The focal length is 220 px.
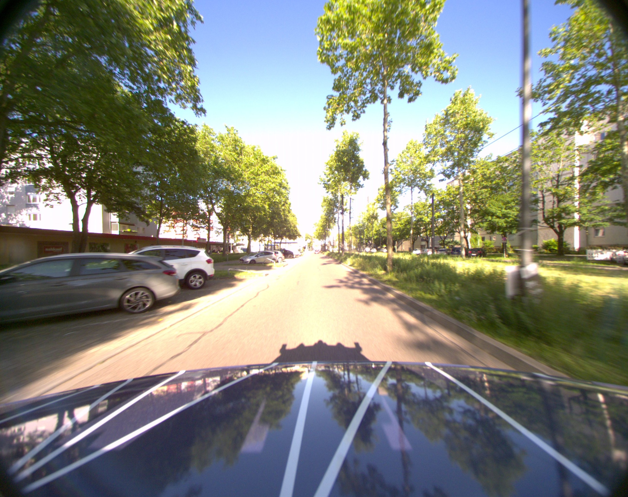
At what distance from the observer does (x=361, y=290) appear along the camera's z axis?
8.58 m

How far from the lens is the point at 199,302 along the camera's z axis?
7256mm

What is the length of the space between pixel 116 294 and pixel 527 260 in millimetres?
8060

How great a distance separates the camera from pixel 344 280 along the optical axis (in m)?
11.2

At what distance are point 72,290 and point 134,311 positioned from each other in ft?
3.93

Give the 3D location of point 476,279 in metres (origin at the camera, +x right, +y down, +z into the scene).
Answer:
(5.28, 0.94, 7.21)

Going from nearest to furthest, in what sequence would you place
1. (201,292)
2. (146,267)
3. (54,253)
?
(146,267) < (201,292) < (54,253)

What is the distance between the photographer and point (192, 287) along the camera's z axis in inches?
333

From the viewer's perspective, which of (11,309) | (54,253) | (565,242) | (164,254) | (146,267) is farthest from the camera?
(565,242)

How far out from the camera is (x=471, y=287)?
6988 mm

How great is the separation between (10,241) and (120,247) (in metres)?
12.4

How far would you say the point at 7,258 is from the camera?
21.2 m

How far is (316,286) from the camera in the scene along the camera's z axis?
9738mm

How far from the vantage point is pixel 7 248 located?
2119 centimetres

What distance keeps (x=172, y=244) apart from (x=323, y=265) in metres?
41.0

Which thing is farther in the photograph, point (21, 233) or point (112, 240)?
point (112, 240)

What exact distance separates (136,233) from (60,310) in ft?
141

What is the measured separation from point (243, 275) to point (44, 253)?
27914mm

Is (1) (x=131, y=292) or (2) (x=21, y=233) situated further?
(2) (x=21, y=233)

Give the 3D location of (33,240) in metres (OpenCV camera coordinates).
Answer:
(-29.65, -1.11, 23.19)

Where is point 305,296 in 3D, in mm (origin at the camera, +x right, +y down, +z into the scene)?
(-357, 1604, 7728)

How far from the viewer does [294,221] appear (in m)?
68.3

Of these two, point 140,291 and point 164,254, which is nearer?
point 140,291
